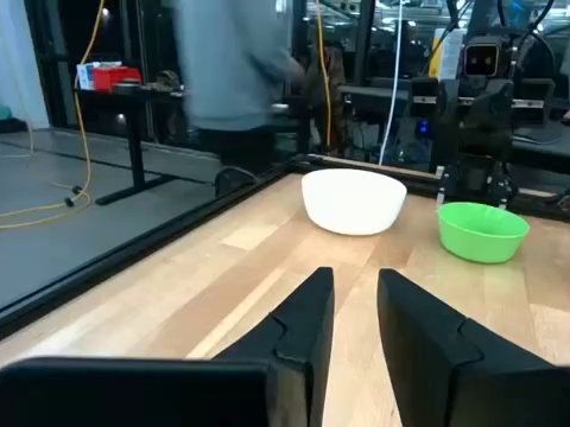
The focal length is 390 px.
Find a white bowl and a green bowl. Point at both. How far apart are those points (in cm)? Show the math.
White bowl: at (340, 187), depth: about 64.0 cm
Green bowl: at (472, 242), depth: about 49.2 cm
Difference in the image plane: about 18.0 cm
Depth difference = 64.0 - 49.2 = 14.8 cm
Straight-line distance = sqrt(difference in the image plane^2 + depth difference^2) = sqrt(18.0^2 + 14.8^2) = 23.3 cm
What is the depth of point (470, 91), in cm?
53.0
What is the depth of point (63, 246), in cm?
223.2
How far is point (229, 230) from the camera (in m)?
0.54
